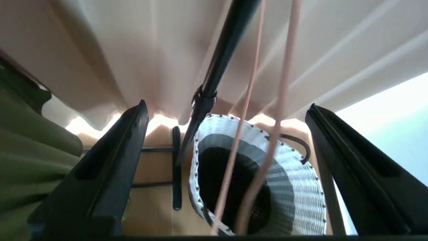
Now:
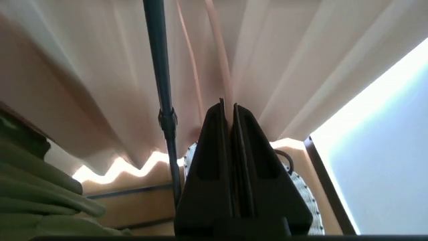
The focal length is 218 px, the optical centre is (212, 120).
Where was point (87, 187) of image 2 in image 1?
[82, 140]
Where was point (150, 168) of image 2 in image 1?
[151, 130]
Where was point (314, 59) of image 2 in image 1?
[360, 46]
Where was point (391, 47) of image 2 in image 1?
out of view
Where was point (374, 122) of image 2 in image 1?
[395, 123]
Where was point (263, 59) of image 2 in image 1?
[304, 36]
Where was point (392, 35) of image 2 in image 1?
out of view
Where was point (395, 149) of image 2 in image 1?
[410, 154]
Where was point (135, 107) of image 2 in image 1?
[148, 66]
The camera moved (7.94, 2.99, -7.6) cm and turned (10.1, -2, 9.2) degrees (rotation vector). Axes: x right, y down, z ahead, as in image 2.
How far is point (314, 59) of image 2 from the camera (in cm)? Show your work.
Match in image 1: (360, 46)
Lens distortion: small
Corrected for the turn = (360, 46) rotated by (-10.1, 2, -9.2) degrees = (353, 63)
Shift in x = 353 - 314 = 39 px
Pixels from centre = 353 - 212 = 141 px
Depth = (focal length * move right - pixels from centre * move ahead) / shift = (218 * 7.94 - 141 * (-7.6)) / 39 = (1730.92 - (-1071.6)) / 39 = 2802.52 / 39 = 71.9 cm
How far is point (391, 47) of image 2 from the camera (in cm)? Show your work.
Match in image 1: out of view, so can't triangulate
Depth ≈ 68.3 cm
